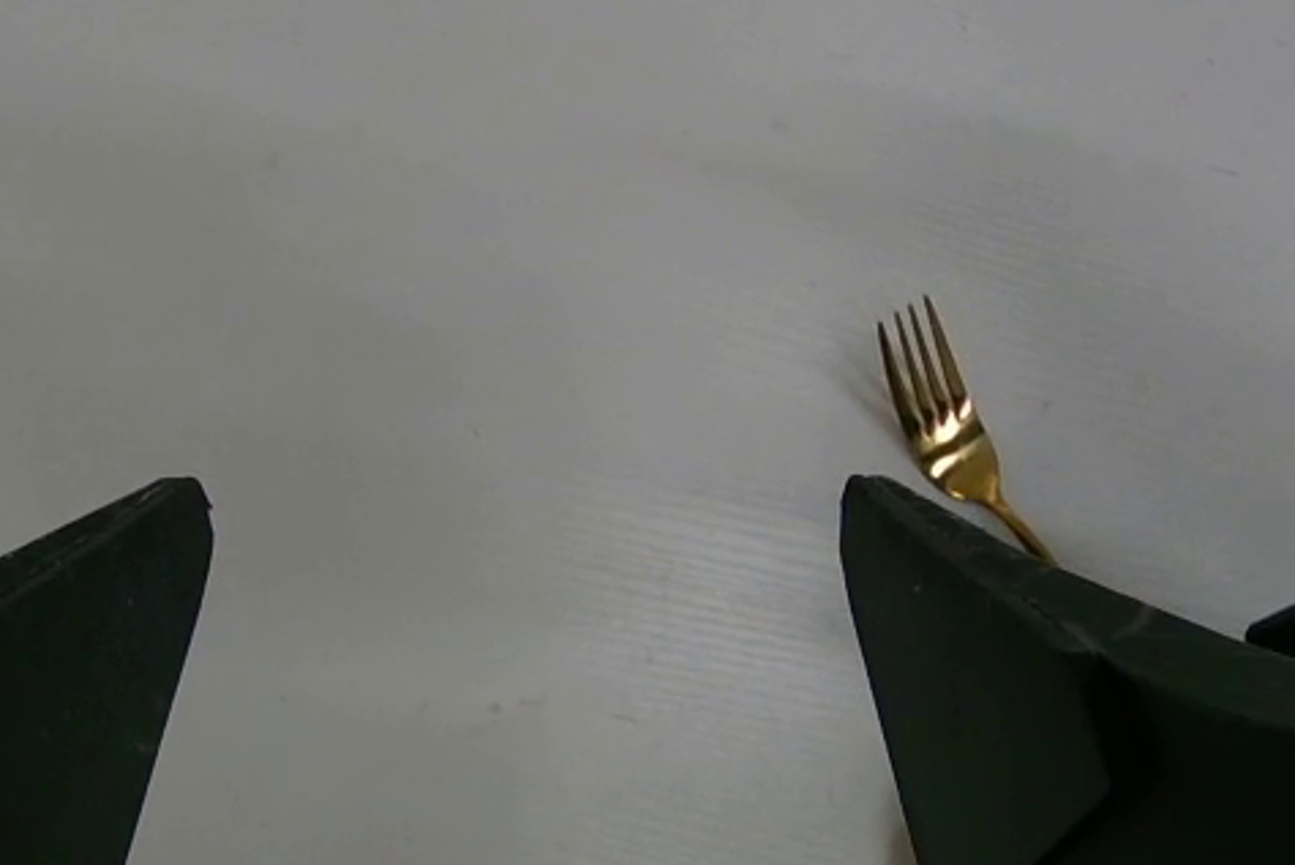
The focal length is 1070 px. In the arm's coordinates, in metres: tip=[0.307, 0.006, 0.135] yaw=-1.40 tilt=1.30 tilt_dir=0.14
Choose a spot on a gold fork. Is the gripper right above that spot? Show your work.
Gold fork: at (936, 407)
Spot straight below the gripper: (475, 651)
Error right in the image ≈ 0.129 m
Error up in the image ≈ 0.069 m
Image right, in the arm's axes = (cos(yaw), sin(yaw)) = (cos(-1.40), sin(-1.40)) = (0.170, -0.985)
Image up, in the arm's axes = (-sin(yaw), cos(yaw)) = (0.985, 0.170)
Move = error right × image right + error up × image up = 0.129 × (0.170, -0.985) + 0.069 × (0.985, 0.170) = (0.090, -0.115) m
New position = tip + move = (0.307, 0.006) + (0.090, -0.115) = (0.397, -0.109) m
Distance to move = √(0.090² + (-0.115)²) = 0.146 m
Lined up (within 0.02 m)? 0.146 ≥ 0.02, so no
